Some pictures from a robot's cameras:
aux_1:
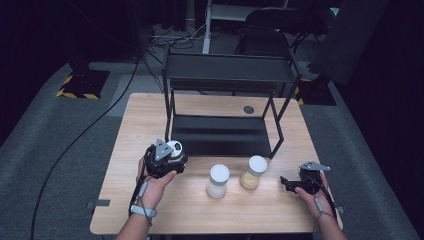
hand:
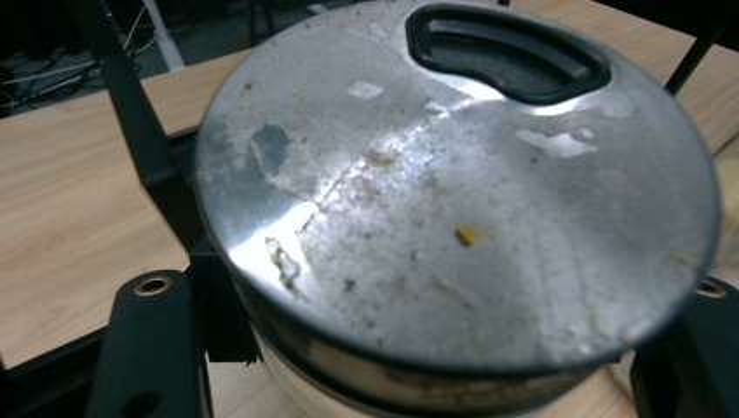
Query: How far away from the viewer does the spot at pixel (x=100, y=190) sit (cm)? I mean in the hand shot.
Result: 26.6 cm.
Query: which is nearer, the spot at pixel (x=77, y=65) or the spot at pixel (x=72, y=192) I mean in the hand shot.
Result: The spot at pixel (x=72, y=192).
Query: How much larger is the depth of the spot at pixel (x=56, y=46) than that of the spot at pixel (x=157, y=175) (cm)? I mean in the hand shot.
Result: 166.3 cm.
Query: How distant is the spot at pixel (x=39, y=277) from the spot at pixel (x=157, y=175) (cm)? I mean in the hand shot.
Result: 19.7 cm.
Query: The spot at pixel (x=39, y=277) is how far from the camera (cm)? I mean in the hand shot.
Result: 21.8 cm.
